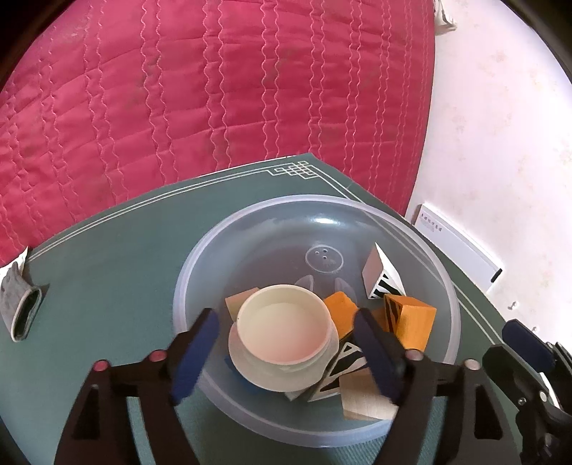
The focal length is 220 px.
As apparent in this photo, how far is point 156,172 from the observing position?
310 mm

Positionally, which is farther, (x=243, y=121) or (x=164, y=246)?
(x=243, y=121)

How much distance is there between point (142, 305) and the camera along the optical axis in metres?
0.168

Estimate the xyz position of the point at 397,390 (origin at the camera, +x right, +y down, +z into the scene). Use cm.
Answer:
(3.9, 4.9, 5.9)

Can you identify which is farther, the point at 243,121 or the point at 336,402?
the point at 243,121

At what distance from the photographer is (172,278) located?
0.629 feet

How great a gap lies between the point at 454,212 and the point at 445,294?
68.3cm

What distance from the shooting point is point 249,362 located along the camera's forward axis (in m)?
0.103

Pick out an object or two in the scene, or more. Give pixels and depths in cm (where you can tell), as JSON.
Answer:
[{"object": "grey glove", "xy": [21, 307]}, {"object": "pink quilted bedspread", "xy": [215, 89], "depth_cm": 27.2}, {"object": "green mat", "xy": [107, 278], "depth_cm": 18.4}, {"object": "clear plastic bowl", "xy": [443, 282]}, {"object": "cream cup", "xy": [284, 323], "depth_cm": 11.0}]

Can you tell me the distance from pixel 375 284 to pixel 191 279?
0.141 m

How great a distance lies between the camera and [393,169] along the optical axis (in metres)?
0.579

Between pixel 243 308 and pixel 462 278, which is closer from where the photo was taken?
pixel 243 308

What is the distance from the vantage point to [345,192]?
30.9cm

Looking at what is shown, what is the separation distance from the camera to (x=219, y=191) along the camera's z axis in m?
0.309

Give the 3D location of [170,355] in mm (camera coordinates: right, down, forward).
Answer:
(-45, 40, 70)

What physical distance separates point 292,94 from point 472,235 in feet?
2.379

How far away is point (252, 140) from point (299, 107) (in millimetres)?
114

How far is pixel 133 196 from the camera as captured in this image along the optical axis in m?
0.307
